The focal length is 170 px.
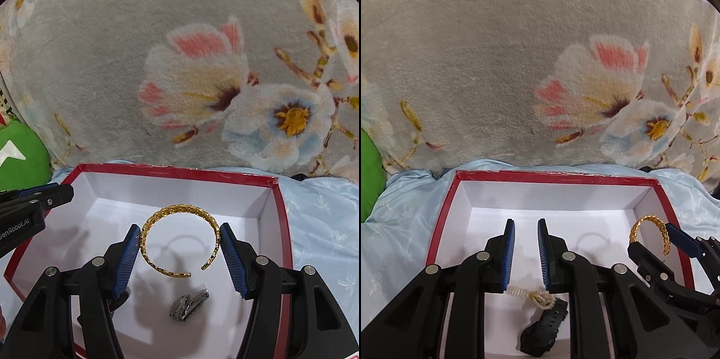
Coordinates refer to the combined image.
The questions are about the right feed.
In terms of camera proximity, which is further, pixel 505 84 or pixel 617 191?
pixel 617 191

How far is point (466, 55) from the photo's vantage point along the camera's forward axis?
6.44 inches

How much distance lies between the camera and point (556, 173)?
0.750ft

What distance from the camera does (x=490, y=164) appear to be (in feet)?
1.08

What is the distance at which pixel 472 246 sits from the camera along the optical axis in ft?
0.76

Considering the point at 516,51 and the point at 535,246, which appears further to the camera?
the point at 535,246

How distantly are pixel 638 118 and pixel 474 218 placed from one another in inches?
13.77

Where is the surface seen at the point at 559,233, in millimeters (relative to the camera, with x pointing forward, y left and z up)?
(264, -31, -86)

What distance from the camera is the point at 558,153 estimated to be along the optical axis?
13.27 inches

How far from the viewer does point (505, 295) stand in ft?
0.62

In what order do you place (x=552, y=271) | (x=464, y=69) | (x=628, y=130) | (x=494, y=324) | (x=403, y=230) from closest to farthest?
(x=552, y=271), (x=494, y=324), (x=464, y=69), (x=403, y=230), (x=628, y=130)

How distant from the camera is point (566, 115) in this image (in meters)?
0.26

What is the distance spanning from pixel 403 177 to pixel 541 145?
32.7cm

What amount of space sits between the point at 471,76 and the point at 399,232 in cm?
28.6

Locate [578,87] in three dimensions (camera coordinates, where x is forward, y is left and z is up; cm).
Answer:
(22.1, -5.9, 13.6)

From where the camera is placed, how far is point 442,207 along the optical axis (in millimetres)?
176

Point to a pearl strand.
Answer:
(533,295)

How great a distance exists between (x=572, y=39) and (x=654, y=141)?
28.4 cm
